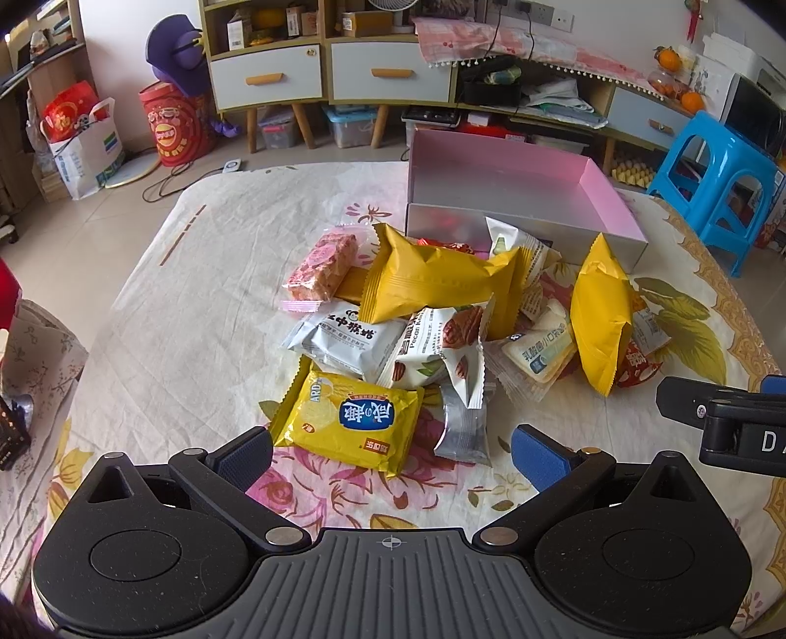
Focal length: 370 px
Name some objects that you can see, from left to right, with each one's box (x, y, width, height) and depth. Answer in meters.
- red bucket: [140, 82, 75, 85], 1.026 m
- yellow snack packet: [270, 357, 154, 120], 0.221 m
- white snack packet: [282, 298, 124, 85], 0.264 m
- yellow snack packet: [334, 266, 34, 39], 0.303 m
- yellow snack packet: [359, 224, 170, 116], 0.244 m
- white snack packet: [377, 300, 116, 108], 0.221 m
- pink storage box: [406, 129, 241, 143], 0.418 m
- white snack packet: [434, 380, 62, 86], 0.220 m
- white snack packet: [486, 217, 75, 73], 0.289 m
- yellow snack packet: [570, 233, 62, 163], 0.214 m
- white brown snack packet: [631, 290, 41, 67], 0.273 m

